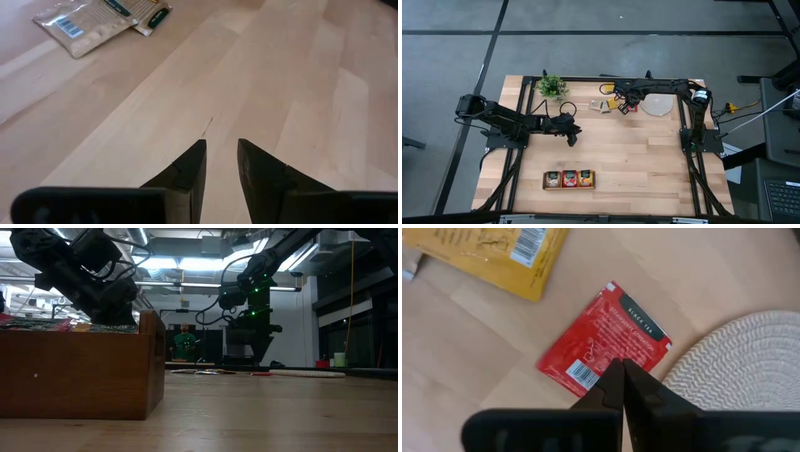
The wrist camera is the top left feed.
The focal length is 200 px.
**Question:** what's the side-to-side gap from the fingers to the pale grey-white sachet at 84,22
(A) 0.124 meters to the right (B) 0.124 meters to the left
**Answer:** (B) 0.124 meters to the left

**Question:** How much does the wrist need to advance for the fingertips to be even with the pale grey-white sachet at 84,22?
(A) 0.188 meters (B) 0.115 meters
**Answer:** (B) 0.115 meters

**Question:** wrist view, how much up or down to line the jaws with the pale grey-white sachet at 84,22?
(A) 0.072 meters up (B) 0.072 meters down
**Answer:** (A) 0.072 meters up

